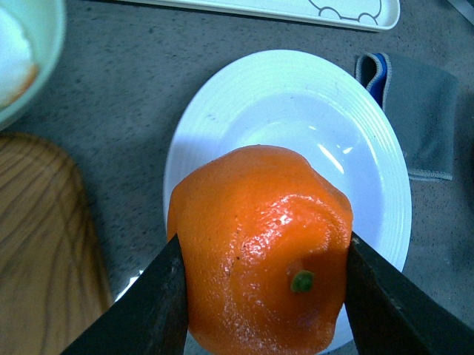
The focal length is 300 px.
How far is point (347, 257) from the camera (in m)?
0.087
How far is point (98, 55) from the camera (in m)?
0.194
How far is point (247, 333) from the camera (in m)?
0.082
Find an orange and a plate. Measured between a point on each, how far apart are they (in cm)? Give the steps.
Orange: pixel (261, 249), depth ≈ 7.9 cm
Plate: pixel (296, 118), depth ≈ 23.8 cm
Offset in the image plane ≈ 8.0 cm
Depth offset = 23.8 − 7.9 = 15.9 cm
Distance = √(offset in the image plane² + depth offset²) = √(8.0² + 15.9²) = 17.8 cm
